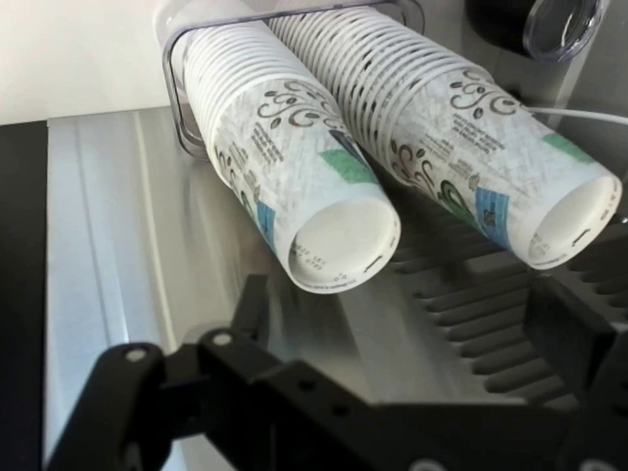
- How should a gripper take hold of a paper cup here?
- Grip it gently around the sides so that the thin paper wall isn't crushed.
- Could you estimate how far the similar tall column @ (485, 150) is from the camera, in cm? Round it. Write numbers in words.
- Twenty-six centimetres.
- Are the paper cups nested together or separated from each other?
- Nested together in stacks
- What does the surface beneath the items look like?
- It is a shiny, silvery metal-looking surface with a dark slotted area on the right.
